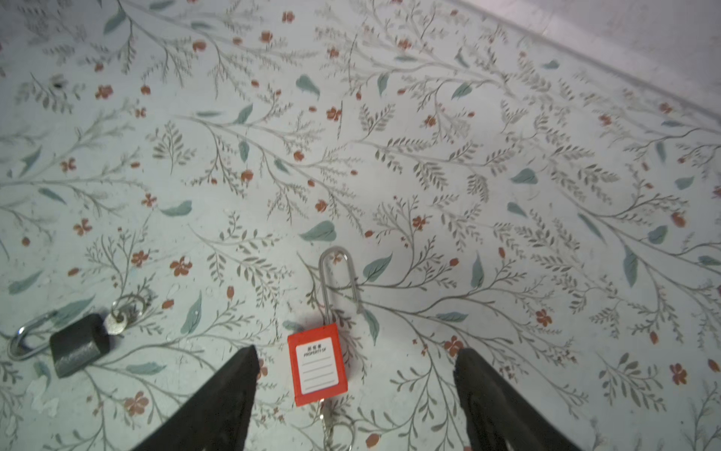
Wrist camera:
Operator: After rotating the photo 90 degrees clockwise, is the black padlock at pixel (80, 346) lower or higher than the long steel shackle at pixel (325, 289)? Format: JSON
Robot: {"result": "higher"}
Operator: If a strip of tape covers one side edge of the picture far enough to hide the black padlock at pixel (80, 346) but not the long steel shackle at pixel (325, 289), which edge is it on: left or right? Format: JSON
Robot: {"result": "left"}
